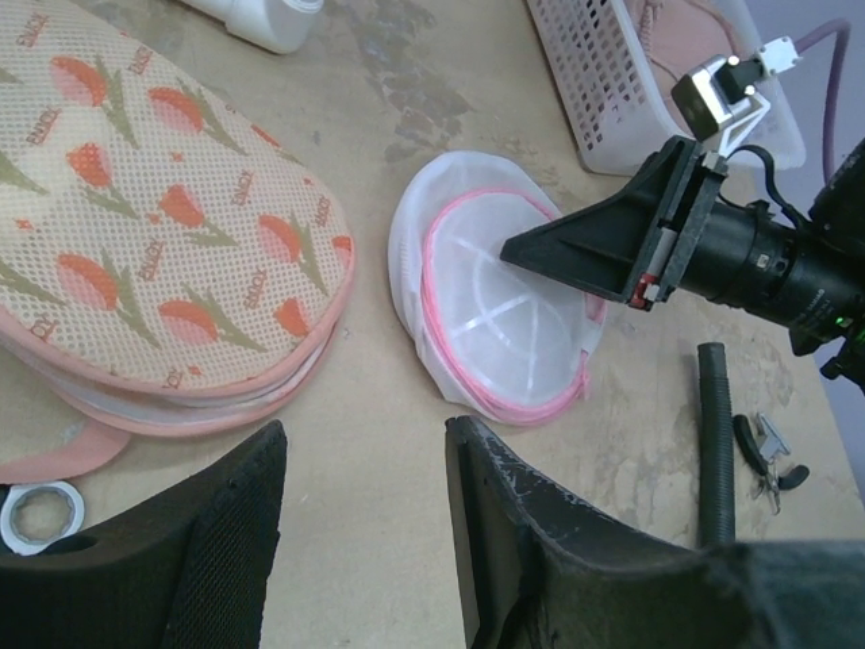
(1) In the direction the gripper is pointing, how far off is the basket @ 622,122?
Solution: About 37 cm
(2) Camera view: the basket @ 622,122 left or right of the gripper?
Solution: Right
